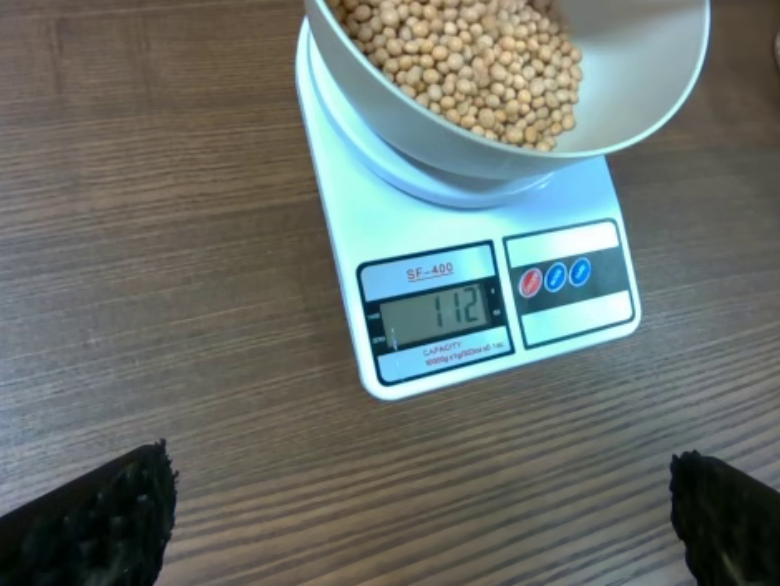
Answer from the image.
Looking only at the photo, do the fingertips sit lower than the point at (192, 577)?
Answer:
no
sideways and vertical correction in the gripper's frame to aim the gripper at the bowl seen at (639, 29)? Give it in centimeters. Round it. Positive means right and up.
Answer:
9, 7
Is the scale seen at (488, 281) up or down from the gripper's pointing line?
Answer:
down
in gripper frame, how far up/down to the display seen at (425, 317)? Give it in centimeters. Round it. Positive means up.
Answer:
-5
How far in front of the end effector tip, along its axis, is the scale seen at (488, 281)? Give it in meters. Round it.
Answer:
0.16
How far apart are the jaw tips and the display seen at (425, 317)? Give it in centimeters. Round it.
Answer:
15
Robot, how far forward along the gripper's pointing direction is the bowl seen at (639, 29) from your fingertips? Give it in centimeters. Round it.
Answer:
20
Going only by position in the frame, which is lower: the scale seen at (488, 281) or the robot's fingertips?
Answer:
the robot's fingertips
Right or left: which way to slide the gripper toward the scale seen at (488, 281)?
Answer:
right
